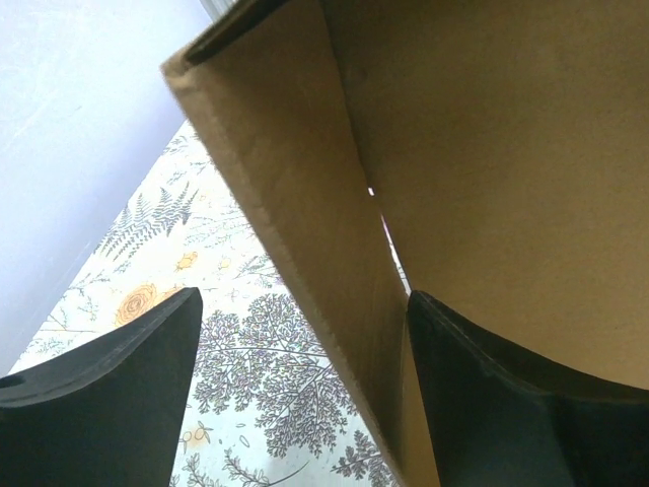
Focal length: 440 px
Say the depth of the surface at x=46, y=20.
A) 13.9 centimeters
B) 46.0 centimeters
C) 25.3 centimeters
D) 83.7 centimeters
B
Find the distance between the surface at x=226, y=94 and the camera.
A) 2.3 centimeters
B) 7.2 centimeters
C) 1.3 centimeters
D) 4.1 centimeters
B
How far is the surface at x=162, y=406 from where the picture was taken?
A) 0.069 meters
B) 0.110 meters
B
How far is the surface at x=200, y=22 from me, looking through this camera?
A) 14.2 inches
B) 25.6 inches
B
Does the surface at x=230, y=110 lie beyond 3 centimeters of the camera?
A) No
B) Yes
B
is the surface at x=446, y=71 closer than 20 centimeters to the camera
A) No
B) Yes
B
